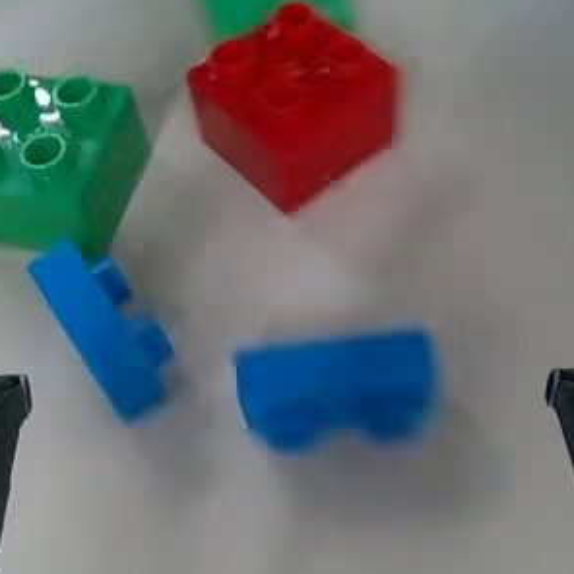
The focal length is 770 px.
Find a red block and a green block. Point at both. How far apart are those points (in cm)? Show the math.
Red block: at (295, 101), depth ≈ 15.0 cm
Green block: at (45, 161), depth ≈ 15.5 cm
Offset across the image ≈ 5.1 cm
Depth offset = 15.5 − 15.0 = 0.5 cm
Total distance = √(offset across the image² + depth offset²) = √(5.1² + 0.5²) = 5.1 cm
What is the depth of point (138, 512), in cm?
13.9
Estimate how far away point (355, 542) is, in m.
0.131
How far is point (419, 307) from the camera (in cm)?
15.2
